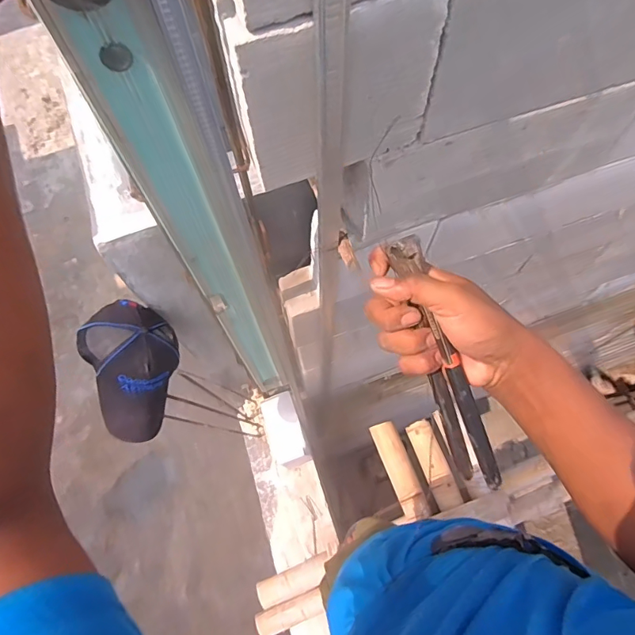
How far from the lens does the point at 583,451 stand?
1.227ft

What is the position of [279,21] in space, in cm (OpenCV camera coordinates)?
(-3.3, -25.3, 39.4)

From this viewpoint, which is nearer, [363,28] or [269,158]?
[363,28]

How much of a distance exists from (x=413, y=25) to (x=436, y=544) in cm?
51.3

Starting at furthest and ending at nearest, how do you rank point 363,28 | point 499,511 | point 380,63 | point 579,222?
point 499,511 → point 579,222 → point 380,63 → point 363,28

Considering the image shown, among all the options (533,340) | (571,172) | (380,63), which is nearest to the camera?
(533,340)

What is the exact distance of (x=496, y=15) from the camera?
46.0 cm

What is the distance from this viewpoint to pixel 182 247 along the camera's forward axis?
46.5 centimetres

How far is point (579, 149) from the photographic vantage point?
29.71 inches

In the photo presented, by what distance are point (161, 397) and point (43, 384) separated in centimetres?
77.7

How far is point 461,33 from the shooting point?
465 mm

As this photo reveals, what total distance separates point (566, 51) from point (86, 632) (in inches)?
27.42

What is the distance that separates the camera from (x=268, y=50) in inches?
16.20

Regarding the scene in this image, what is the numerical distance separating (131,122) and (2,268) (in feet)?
0.520

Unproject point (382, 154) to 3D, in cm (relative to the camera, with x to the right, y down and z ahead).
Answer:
(8.3, -20.9, 59.2)

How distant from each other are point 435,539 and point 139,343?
664 mm

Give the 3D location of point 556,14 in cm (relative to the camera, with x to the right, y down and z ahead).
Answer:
(25.5, -32.4, 49.2)

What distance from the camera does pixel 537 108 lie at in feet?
2.010

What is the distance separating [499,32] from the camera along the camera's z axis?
0.482m

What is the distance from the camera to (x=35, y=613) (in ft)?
0.661

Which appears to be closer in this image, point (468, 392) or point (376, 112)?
point (468, 392)

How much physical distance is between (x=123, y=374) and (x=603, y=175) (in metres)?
1.056

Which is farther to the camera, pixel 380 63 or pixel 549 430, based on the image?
pixel 380 63
